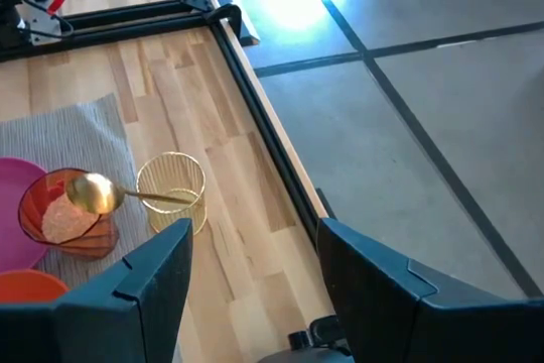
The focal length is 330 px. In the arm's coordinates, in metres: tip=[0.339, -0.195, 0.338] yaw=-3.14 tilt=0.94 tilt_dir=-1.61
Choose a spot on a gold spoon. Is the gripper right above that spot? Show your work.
Gold spoon: pixel (96, 195)
Going straight down, the gripper lands at: (224, 351)
Error right in the image ~ -0.131 m
Error up in the image ~ 0.114 m
Image right, in the arm's axes = (cos(yaw), sin(yaw)) = (cos(-3.14), sin(-3.14)) = (-1.000, -0.002)
Image up, in the arm's axes = (-sin(yaw), cos(yaw)) = (0.002, -1.000)
Move = error right * image right + error up * image up = -0.131 * (-1.000, -0.002) + 0.114 * (0.002, -1.000) = (0.131, -0.114) m
New position = tip + move = (0.339, -0.195) + (0.131, -0.114) = (0.470, -0.309) m
Distance to move = sqrt(0.131**2 + (-0.114)**2) = 0.174 m
Lined up (within 0.02 m)? 0.174 >= 0.02, so no
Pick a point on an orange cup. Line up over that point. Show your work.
Orange cup: pixel (19, 285)
Going straight down, the gripper lands at: (224, 351)
Error right in the image ~ -0.232 m
Error up in the image ~ 0.054 m
Image right, in the arm's axes = (cos(yaw), sin(yaw)) = (cos(-3.14), sin(-3.14)) = (-1.000, -0.002)
Image up, in the arm's axes = (-sin(yaw), cos(yaw)) = (0.002, -1.000)
Move = error right * image right + error up * image up = -0.232 * (-1.000, -0.002) + 0.054 * (0.002, -1.000) = (0.232, -0.054) m
New position = tip + move = (0.339, -0.195) + (0.232, -0.054) = (0.571, -0.249) m
Distance to move = sqrt(0.232**2 + (-0.054)**2) = 0.238 m
Lined up to begin with (within 0.02 m)? 0.238 >= 0.02, so no
